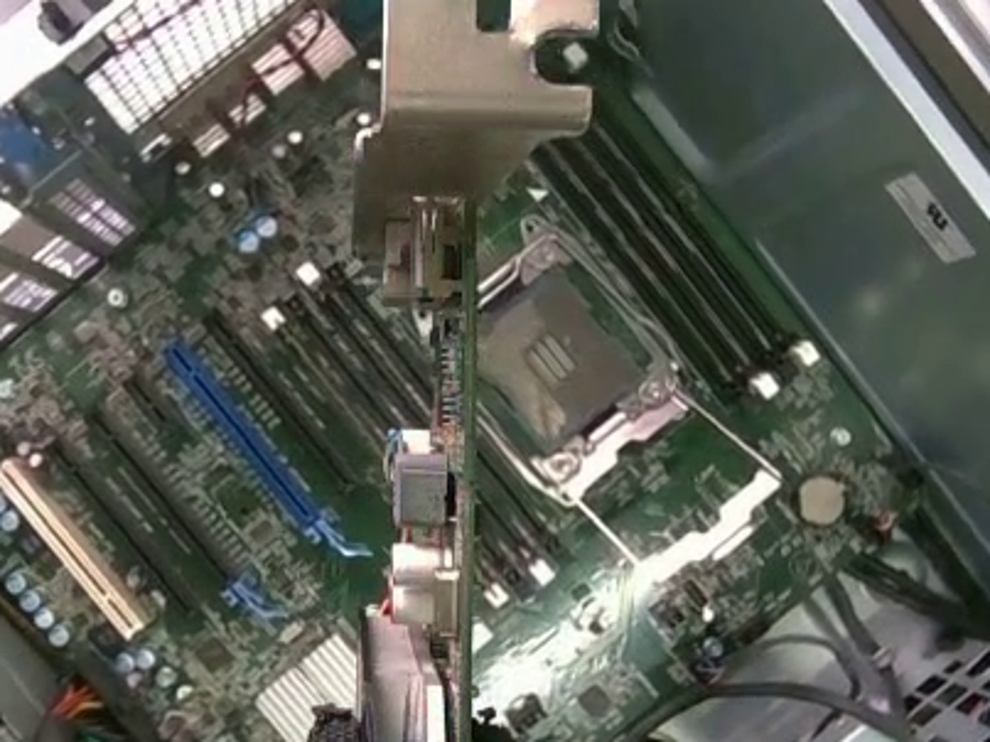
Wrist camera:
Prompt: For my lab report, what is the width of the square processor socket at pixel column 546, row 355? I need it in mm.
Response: 59

